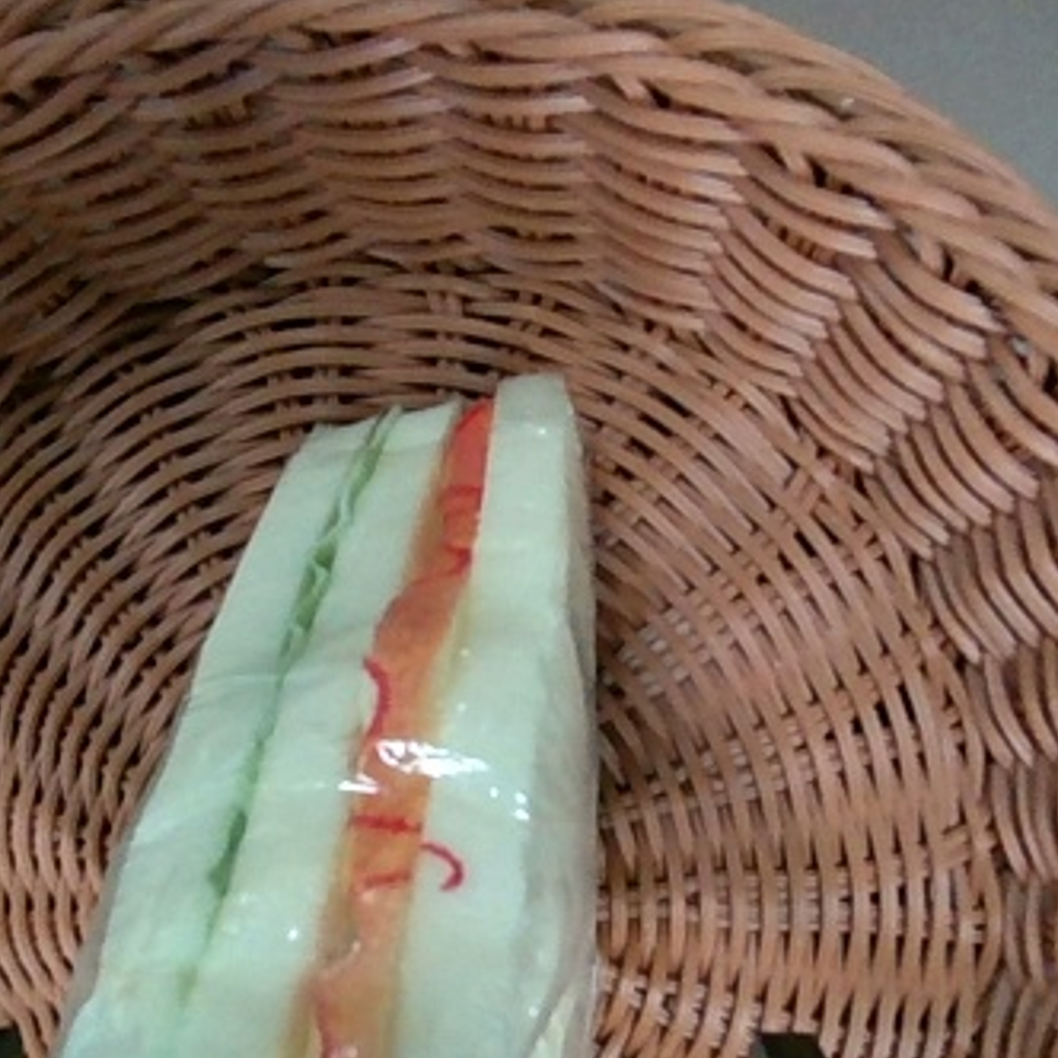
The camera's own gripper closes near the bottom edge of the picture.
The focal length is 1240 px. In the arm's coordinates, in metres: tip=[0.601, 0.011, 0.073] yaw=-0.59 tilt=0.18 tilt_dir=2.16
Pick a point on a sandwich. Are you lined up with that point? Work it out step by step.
Sandwich: at (371, 957)
Going straight down, the gripper lands at: (398, 1049)
Error right in the image ~ 0.005 m (measured parallel to the ground, though from here the point appears left of the landing spot)
Error up in the image ~ 0.023 m
Image right, in the arm's axes = (cos(yaw), sin(yaw)) = (cos(-0.59), sin(-0.59)) = (0.831, -0.556)
Image up, in the arm's axes = (-sin(yaw), cos(yaw)) = (0.556, 0.831)
Move = error right * image right + error up * image up = 0.005 * (0.831, -0.556) + 0.023 * (0.556, 0.831) = (0.017, 0.016) m
New position = tip + move = (0.601, 0.011) + (0.017, 0.016) = (0.618, 0.027) m
Length of the move = sqrt(0.017**2 + 0.016**2) = 0.023 m
Lined up (within 0.02 m)? 0.023 >= 0.02, so no
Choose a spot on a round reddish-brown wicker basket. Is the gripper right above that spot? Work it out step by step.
Round reddish-brown wicker basket: at (960, 673)
Going straight down, the gripper lands at: (398, 1049)
Error right in the image ~ 0.083 m
Error up in the image ~ 0.043 m
Image right, in the arm's axes = (cos(yaw), sin(yaw)) = (cos(-0.59), sin(-0.59)) = (0.831, -0.556)
Image up, in the arm's axes = (-sin(yaw), cos(yaw)) = (0.556, 0.831)
Move = error right * image right + error up * image up = 0.083 * (0.831, -0.556) + 0.043 * (0.556, 0.831) = (0.093, -0.010) m
New position = tip + move = (0.601, 0.011) + (0.093, -0.010) = (0.694, 0.001) m
Length of the move = sqrt(0.093**2 + (-0.010)**2) = 0.094 m
Lined up (within 0.02 m)? 0.094 >= 0.02, so no
